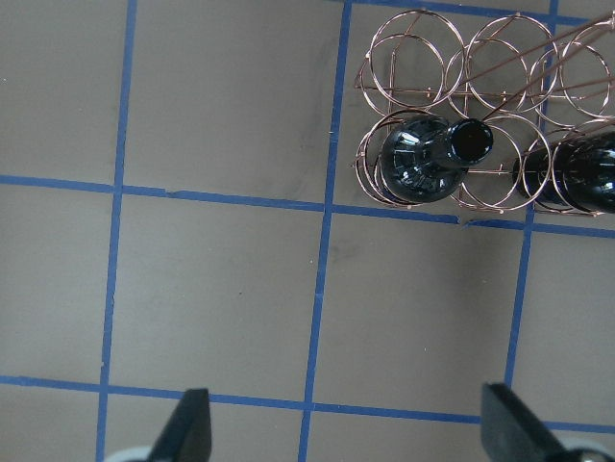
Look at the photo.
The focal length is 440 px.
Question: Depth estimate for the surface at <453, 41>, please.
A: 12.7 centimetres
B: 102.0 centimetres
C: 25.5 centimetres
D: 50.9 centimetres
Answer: D: 50.9 centimetres

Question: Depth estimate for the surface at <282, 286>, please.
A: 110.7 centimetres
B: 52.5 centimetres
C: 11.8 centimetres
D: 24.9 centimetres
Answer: B: 52.5 centimetres

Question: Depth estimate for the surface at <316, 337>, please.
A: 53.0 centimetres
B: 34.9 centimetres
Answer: A: 53.0 centimetres

